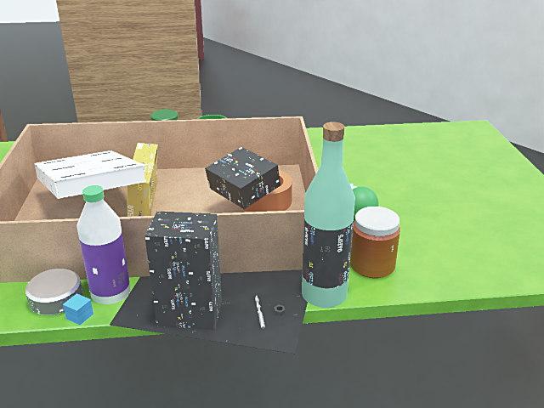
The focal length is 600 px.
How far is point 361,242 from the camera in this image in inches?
39.52

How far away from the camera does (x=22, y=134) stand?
125.7cm

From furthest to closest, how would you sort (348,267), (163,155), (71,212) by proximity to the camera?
(163,155)
(71,212)
(348,267)

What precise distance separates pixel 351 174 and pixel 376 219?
0.36 meters

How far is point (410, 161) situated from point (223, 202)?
0.47 m

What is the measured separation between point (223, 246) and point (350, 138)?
62.0 cm

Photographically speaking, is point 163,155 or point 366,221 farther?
point 163,155

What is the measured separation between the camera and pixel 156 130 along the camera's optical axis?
1.32m

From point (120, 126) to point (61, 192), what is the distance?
316 mm

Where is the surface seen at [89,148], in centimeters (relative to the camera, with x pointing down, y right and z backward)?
(-12.4, -40.5, -133.5)

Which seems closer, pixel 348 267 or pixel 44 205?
pixel 348 267

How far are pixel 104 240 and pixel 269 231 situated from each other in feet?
0.88

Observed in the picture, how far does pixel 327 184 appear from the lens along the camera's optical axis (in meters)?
0.87

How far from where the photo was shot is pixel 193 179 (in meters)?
1.33

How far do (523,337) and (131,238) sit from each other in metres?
1.42

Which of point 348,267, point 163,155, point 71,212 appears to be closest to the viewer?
point 348,267

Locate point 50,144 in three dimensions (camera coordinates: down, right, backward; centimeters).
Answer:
(-13.2, -48.8, -132.4)

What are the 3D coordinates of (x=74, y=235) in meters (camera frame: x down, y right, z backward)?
(0.051, -0.324, -0.986)

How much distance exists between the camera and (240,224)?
39.33 inches

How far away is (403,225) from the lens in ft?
3.86

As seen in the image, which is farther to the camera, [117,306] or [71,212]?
[71,212]

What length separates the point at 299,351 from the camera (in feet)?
6.07

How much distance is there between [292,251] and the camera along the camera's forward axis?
3.394 ft
